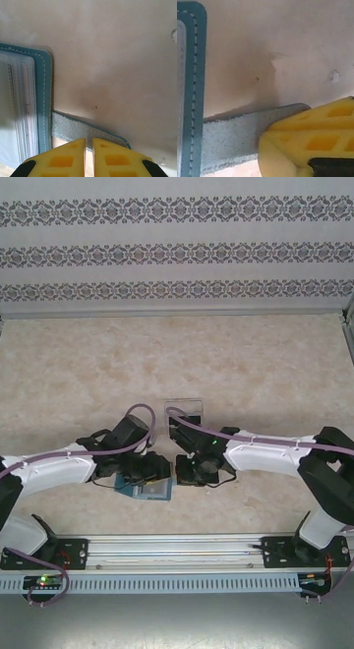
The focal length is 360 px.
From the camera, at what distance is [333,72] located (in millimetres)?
173

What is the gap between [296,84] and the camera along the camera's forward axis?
15.5 centimetres

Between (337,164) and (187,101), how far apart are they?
0.05 m

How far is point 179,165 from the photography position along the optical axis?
11.5 centimetres

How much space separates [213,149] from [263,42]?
1.69 inches

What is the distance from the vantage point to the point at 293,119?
0.468 ft

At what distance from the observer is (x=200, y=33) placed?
108 mm

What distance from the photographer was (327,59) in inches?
6.56

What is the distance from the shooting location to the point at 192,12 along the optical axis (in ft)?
0.34

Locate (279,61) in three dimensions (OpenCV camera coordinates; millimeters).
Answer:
(5, -10, 143)

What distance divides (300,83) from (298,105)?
1.0cm

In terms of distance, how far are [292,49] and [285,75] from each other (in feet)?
0.04

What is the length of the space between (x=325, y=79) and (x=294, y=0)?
0.05 meters

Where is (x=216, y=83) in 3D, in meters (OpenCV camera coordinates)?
(-0.017, -0.002, 0.123)

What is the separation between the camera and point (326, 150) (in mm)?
110

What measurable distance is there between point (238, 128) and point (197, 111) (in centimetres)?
2.5

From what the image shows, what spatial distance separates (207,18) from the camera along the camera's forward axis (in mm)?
112

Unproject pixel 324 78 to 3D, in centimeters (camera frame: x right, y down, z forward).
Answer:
(2.6, -0.5, 16.9)
